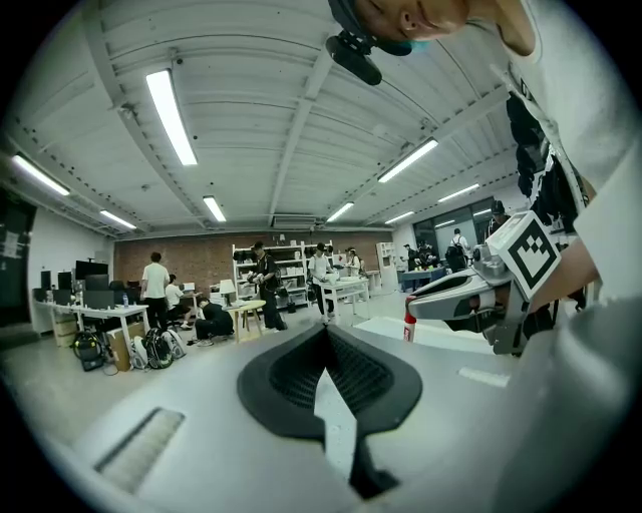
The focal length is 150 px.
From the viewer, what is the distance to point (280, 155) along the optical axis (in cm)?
203.4

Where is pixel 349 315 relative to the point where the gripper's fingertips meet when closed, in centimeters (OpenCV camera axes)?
(56.0, 128.0, 297.3)

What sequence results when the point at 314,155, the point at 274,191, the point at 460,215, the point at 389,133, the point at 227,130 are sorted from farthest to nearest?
1. the point at 460,215
2. the point at 274,191
3. the point at 314,155
4. the point at 389,133
5. the point at 227,130

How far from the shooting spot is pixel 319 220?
15.389ft

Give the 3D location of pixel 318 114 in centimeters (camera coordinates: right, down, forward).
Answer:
(-5.4, -164.0, 142.0)

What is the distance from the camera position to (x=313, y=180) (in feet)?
9.344

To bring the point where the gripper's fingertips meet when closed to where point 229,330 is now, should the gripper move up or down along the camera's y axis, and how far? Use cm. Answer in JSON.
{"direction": "down", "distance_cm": 129.3}

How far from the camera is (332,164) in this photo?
95.83 inches

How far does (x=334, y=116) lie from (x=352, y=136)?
1.473ft

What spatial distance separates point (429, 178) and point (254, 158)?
377.6 cm

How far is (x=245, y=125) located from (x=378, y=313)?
3873 millimetres

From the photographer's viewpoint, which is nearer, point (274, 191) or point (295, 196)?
point (274, 191)

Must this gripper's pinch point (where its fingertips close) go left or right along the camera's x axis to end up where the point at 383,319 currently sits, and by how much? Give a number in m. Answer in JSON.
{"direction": "right", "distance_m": 0.326}

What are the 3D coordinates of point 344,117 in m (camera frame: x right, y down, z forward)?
(0.265, -1.674, 1.490)

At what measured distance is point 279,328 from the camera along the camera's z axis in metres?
2.645

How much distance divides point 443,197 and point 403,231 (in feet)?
5.917

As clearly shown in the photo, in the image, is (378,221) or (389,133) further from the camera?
(378,221)

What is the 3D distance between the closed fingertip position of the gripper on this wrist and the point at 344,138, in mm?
2446

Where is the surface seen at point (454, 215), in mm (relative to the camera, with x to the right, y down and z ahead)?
(4646, -1314, 4273)

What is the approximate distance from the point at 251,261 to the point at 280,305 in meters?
1.449

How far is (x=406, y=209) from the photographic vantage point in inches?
187.83

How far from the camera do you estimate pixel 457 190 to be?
3507mm

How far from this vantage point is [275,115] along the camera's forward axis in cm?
134.0

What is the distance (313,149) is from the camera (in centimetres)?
202.1

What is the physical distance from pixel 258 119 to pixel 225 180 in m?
1.404

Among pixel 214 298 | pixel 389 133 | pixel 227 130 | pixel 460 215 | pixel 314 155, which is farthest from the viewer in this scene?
pixel 460 215

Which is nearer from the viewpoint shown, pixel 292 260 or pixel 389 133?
pixel 389 133
